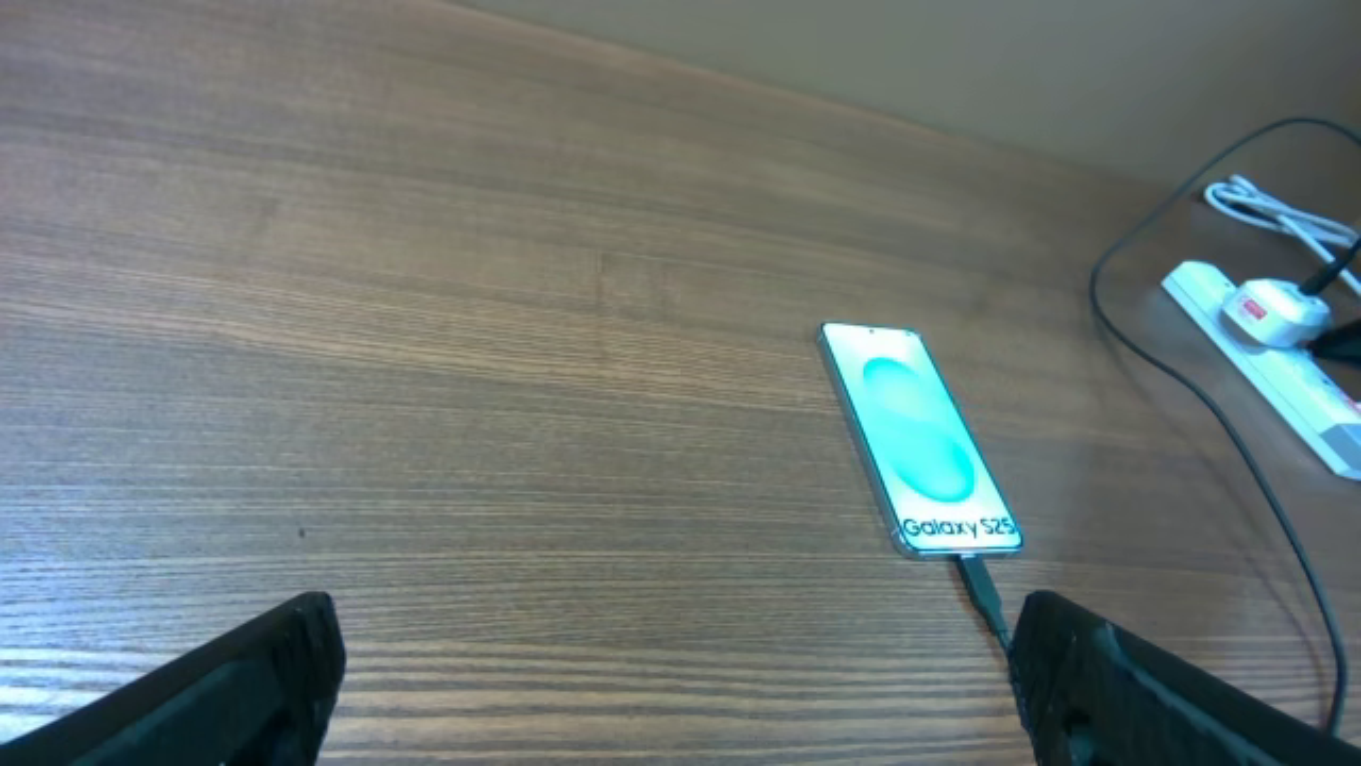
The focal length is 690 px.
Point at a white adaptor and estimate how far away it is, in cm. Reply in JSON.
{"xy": [1283, 373], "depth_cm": 50.8}
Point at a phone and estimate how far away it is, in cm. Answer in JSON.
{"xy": [947, 513], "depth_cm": 32.8}
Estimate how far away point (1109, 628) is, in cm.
7.8
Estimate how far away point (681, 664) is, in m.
0.250
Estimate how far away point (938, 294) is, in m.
0.470
